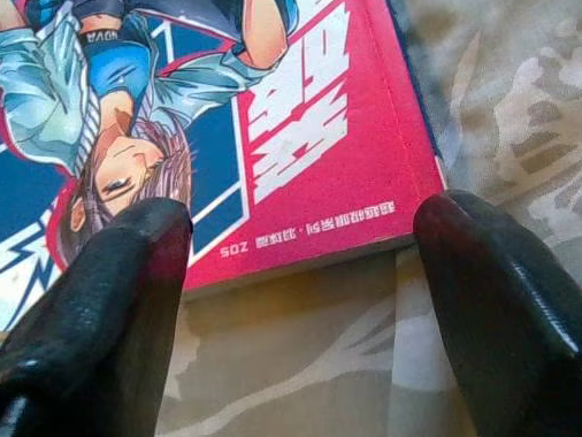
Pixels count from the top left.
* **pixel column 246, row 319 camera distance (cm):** 12.5
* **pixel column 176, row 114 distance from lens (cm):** 14.9
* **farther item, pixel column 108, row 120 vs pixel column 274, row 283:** pixel column 108, row 120
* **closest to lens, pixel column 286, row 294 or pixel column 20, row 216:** pixel column 286, row 294
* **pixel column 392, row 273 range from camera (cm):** 11.4
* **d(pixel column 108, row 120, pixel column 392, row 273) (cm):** 10.9
